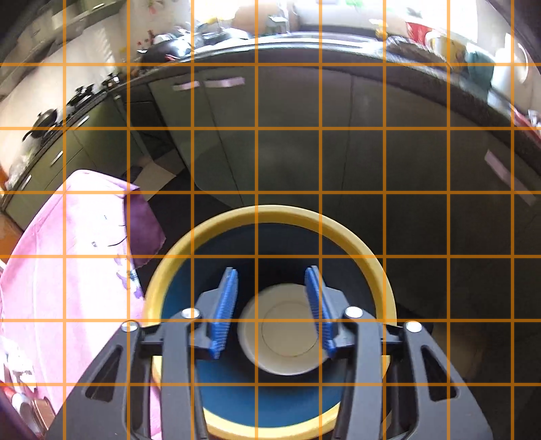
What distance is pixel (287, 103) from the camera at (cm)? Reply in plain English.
I'd estimate 39 centimeters.
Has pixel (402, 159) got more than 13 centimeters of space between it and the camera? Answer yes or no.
yes
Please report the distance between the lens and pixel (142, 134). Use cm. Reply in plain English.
Around 113 centimeters.
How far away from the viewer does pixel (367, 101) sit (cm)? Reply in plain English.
That's 27 centimeters.
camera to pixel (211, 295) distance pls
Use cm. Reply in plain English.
Its depth is about 9 centimeters.
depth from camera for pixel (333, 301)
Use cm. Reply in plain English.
Close to 9 centimeters.
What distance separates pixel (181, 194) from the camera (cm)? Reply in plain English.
Its depth is about 120 centimeters.
